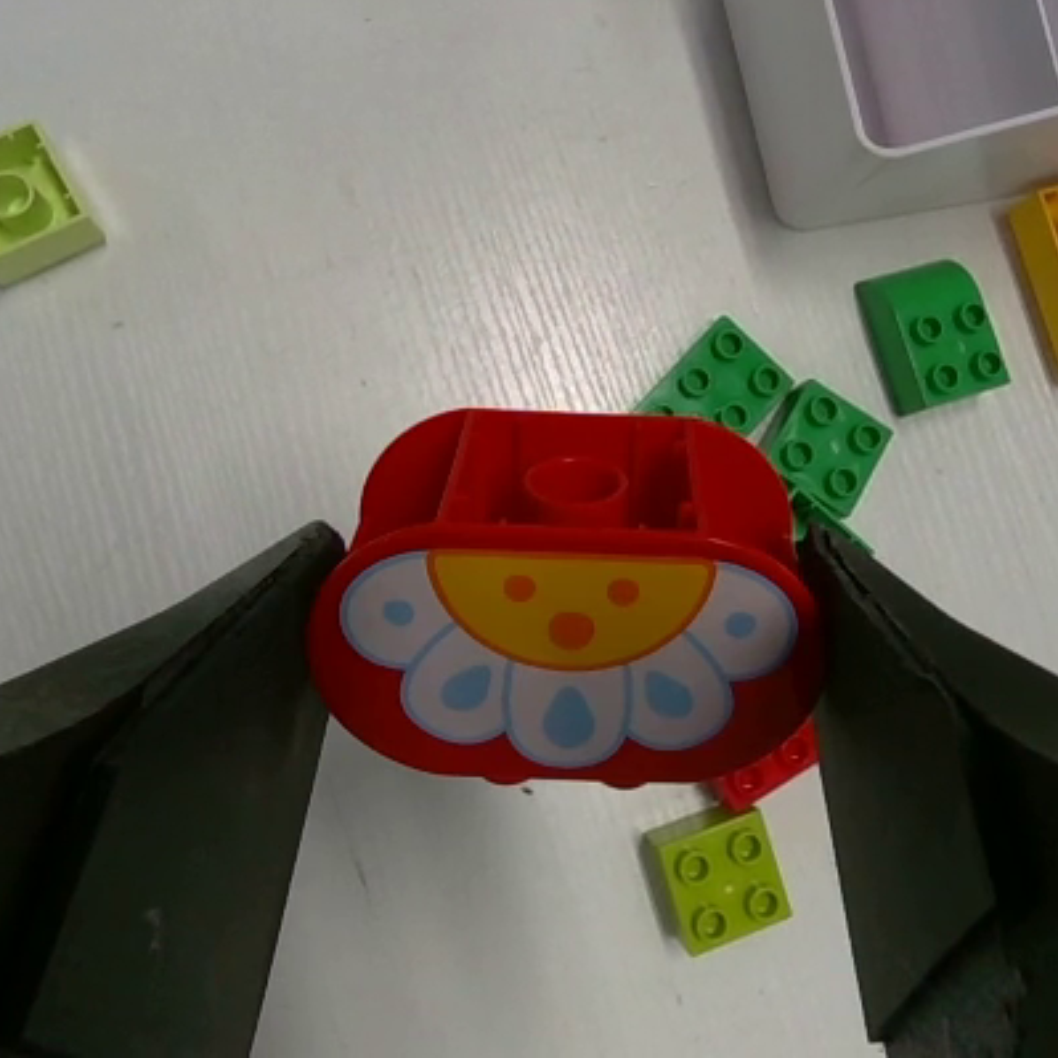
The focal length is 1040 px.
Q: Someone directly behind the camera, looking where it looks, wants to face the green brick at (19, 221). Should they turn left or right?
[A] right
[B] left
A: B
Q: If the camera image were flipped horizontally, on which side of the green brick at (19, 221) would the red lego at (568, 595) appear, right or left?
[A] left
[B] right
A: A
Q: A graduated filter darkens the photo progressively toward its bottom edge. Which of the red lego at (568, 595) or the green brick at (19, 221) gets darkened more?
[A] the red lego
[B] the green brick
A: A
